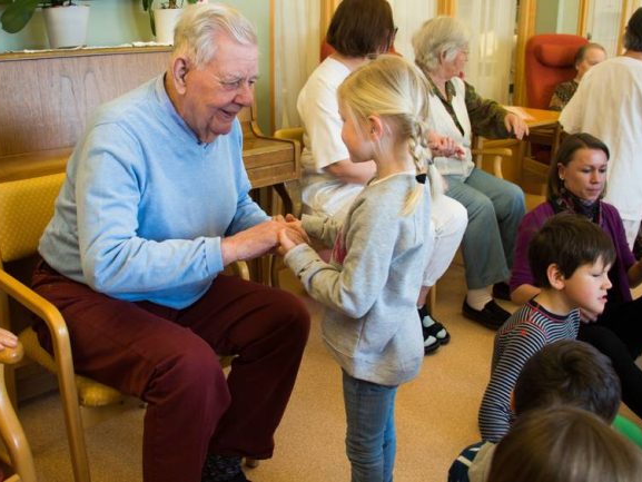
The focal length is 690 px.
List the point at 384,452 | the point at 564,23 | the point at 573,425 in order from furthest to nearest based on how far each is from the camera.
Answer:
1. the point at 564,23
2. the point at 384,452
3. the point at 573,425

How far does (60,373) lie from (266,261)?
3.97 feet

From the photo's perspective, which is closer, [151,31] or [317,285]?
[317,285]

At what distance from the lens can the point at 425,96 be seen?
55.2 inches

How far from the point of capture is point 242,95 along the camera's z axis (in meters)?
1.53

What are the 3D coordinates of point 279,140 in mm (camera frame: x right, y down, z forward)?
(-153, -371, 2556)

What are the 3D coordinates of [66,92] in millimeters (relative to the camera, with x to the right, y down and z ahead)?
(-834, -485, 2227)

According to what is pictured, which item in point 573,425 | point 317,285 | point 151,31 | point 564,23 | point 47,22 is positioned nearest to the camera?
point 573,425

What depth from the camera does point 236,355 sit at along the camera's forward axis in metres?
1.74

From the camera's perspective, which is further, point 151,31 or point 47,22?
point 151,31

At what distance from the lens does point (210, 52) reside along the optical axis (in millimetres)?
1468

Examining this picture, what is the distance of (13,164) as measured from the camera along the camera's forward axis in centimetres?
210

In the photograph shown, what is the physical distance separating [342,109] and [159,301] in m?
0.64

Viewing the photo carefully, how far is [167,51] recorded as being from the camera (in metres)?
2.47

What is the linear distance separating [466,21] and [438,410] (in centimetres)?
284

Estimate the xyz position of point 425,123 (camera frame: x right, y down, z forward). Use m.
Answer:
(0.21, -0.24, 1.40)

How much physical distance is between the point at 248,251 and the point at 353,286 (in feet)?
0.97

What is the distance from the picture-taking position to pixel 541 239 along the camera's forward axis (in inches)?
70.5

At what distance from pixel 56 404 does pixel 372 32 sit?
166cm

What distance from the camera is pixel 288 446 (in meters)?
2.02

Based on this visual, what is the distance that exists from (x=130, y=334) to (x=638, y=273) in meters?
1.56

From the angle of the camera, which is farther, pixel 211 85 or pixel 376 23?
pixel 376 23

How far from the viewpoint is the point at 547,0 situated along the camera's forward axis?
5034 millimetres
